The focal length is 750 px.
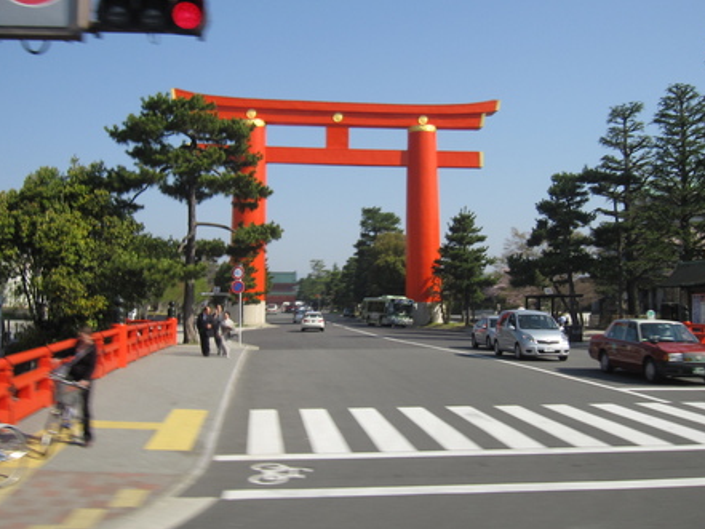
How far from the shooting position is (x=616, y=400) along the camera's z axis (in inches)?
565

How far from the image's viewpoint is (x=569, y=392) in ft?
50.9

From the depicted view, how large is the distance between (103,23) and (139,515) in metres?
4.18

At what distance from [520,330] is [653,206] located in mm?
23748

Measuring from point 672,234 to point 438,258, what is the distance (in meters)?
24.3

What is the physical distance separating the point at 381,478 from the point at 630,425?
5.21 meters

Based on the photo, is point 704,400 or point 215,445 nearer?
point 215,445

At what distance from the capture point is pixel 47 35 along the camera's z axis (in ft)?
20.0

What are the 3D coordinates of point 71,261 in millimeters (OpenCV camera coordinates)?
(-10049, -112, 26377)

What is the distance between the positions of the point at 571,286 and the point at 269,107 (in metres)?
24.8

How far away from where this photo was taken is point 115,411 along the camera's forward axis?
39.5 ft

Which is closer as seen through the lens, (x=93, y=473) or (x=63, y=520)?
(x=63, y=520)

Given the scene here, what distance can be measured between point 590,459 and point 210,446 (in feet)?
15.7

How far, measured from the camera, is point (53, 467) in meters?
8.03

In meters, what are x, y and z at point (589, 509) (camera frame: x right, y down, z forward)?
(2.13, 2.21, 6.73)

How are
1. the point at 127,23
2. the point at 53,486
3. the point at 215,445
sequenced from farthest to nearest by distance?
1. the point at 215,445
2. the point at 53,486
3. the point at 127,23

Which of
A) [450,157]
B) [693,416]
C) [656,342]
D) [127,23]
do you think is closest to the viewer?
[127,23]

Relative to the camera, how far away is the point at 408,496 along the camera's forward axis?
724 cm

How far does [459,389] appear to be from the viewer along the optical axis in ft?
52.9

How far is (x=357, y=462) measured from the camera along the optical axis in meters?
8.85

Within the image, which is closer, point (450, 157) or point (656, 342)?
point (656, 342)

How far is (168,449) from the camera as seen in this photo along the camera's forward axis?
925 cm

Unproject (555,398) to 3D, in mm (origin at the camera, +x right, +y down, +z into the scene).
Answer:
(3937, 2609, 14508)
